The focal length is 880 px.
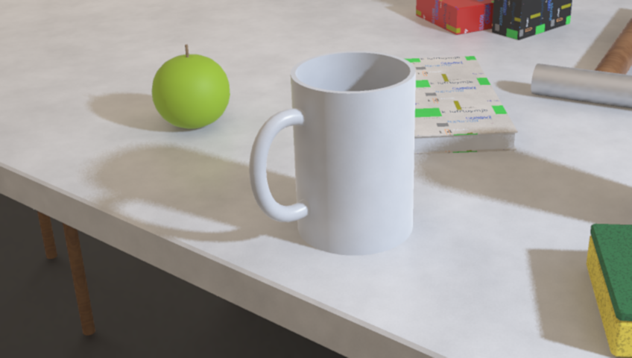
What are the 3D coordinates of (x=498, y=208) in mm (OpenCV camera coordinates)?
(122, 20, 582)

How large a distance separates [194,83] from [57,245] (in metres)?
1.788

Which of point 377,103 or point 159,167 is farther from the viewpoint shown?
point 159,167

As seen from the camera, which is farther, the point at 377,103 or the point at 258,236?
the point at 258,236

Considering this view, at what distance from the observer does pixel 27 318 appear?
6.733ft

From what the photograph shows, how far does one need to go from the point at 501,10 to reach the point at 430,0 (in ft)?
0.283

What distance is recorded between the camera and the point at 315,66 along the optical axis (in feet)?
1.793

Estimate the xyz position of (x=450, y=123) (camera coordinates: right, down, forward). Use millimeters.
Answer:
(103, -43, 673)

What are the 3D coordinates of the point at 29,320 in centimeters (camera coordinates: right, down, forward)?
(-66.9, 33.0, 204.7)

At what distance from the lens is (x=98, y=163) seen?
666 millimetres

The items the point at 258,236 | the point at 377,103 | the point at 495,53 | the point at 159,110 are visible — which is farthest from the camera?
the point at 495,53

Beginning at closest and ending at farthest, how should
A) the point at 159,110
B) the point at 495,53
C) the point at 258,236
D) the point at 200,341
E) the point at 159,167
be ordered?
1. the point at 258,236
2. the point at 159,167
3. the point at 159,110
4. the point at 495,53
5. the point at 200,341

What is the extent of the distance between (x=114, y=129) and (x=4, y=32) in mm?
342

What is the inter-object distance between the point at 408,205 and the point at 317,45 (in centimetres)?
40.0

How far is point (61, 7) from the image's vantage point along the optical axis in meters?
1.074

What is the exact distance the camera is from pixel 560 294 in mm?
490

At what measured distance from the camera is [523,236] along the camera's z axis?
0.549 meters

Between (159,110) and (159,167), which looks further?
(159,110)

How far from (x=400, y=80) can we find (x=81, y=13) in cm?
62.1

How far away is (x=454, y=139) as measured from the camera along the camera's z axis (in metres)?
0.659

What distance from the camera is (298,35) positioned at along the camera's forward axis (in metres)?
0.939

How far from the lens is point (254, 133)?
0.708m

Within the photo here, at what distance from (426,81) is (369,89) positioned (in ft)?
0.680
